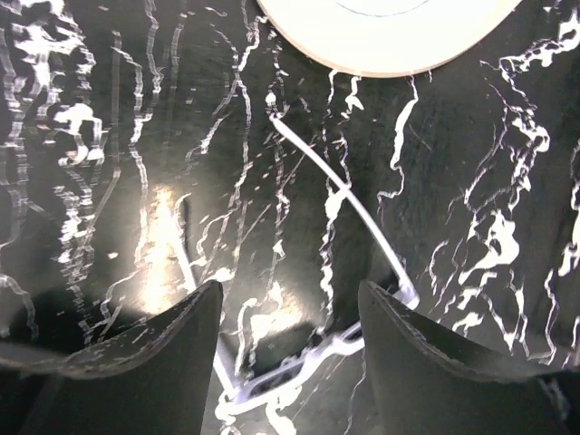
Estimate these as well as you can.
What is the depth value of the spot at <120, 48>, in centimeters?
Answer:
Approx. 23.6cm.
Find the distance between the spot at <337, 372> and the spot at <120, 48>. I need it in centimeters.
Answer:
Approx. 28.4cm.
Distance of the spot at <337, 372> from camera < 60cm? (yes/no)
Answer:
Yes.
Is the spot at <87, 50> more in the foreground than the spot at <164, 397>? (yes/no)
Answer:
No.
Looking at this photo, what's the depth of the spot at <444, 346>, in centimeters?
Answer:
Approx. 8.2cm.
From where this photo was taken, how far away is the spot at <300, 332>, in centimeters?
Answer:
Approx. 27.4cm.
